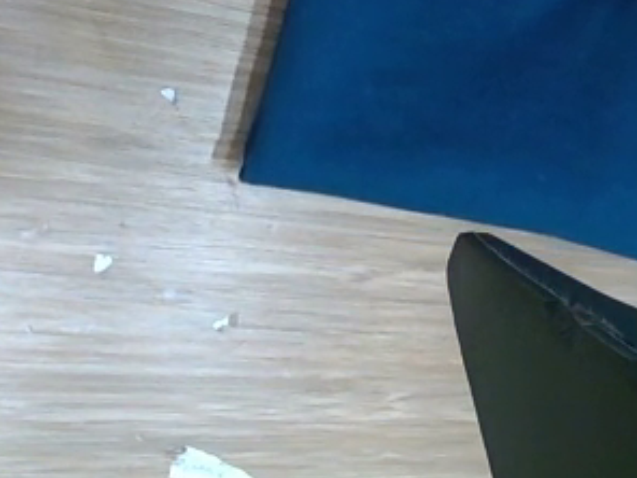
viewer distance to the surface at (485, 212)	0.301 metres
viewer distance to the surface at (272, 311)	0.281 metres
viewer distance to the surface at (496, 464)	0.138 metres
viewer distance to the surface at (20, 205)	0.231 metres
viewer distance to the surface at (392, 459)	0.325 metres
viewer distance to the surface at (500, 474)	0.136 metres
